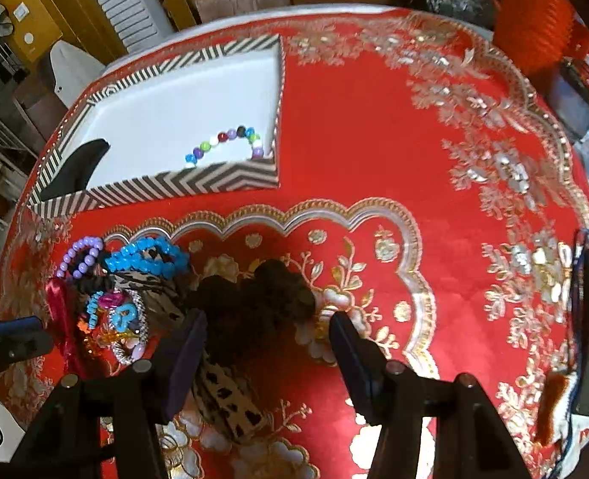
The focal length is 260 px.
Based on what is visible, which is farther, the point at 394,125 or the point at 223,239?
the point at 394,125

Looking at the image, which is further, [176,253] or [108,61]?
[108,61]

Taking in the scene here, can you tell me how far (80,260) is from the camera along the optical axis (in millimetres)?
178

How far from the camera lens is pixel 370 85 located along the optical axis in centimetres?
24.4

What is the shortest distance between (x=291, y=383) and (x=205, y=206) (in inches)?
5.72

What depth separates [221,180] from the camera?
0.598 ft

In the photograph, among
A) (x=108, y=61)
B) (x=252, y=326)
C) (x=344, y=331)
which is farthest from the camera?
(x=108, y=61)

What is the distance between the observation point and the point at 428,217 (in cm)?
17.3

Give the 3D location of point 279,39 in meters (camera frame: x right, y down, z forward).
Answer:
(-0.010, -0.248, 0.254)

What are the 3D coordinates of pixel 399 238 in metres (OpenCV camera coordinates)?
(0.072, -0.001, 0.169)

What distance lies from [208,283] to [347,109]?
0.201 meters

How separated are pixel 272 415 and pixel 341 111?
0.838 feet

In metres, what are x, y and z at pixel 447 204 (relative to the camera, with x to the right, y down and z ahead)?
(0.119, -0.027, 0.176)

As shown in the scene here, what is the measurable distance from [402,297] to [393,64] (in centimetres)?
28.7

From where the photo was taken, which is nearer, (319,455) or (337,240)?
(319,455)

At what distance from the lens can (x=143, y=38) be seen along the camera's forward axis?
74.2 centimetres

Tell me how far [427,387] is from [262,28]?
521mm

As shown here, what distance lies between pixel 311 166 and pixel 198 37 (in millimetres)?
448

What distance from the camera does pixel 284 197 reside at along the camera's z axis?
0.630ft

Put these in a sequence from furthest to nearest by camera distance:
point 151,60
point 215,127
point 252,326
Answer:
1. point 151,60
2. point 215,127
3. point 252,326

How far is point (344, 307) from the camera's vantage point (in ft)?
0.509

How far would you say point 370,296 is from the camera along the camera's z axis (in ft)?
0.511

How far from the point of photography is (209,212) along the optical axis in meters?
0.195
